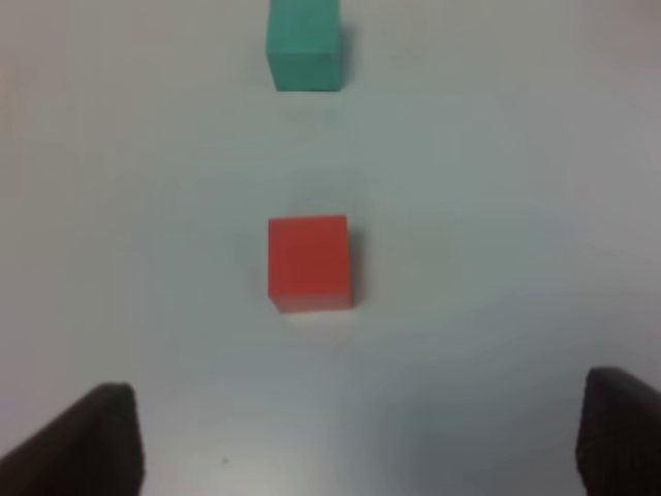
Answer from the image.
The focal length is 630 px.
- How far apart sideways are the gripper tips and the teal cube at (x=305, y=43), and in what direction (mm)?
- About 10 millimetres left, I think.
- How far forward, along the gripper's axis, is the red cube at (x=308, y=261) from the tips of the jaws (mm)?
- The red cube at (x=308, y=261) is 176 millimetres ahead.
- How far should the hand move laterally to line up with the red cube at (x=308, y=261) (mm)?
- Close to 9 millimetres left.
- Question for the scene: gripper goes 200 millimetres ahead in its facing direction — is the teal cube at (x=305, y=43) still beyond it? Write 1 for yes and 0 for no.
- 1
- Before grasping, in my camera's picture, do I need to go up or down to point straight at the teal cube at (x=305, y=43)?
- Up, toward the teal cube at (x=305, y=43).
